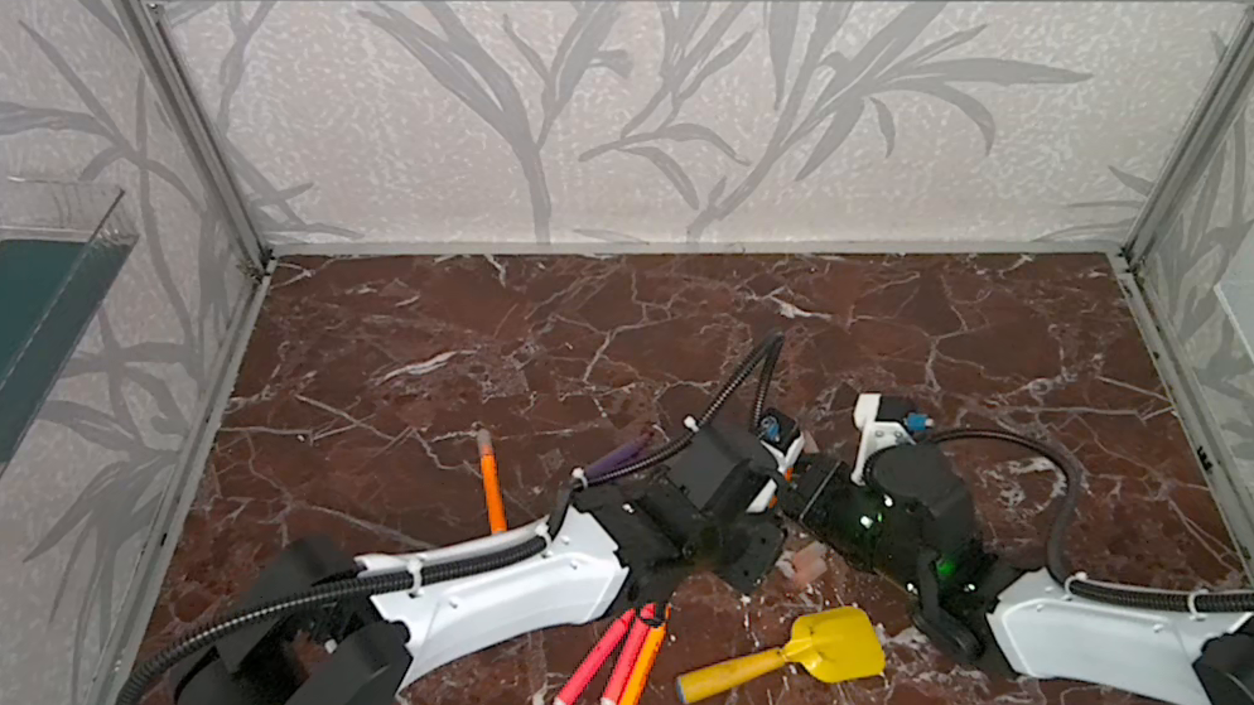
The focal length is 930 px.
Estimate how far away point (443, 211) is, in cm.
123.8
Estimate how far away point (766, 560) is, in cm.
76.6
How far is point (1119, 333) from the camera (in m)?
1.160
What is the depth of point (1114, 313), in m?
1.181
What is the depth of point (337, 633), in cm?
49.8
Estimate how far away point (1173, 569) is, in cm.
95.6
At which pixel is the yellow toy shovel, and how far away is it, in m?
(838, 645), 0.898 m
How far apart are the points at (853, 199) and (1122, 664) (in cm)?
76.4
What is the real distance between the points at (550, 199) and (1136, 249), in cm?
79.4
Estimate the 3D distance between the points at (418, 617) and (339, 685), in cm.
5.1
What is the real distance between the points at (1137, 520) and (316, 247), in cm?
106.2
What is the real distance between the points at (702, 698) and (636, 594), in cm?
29.0
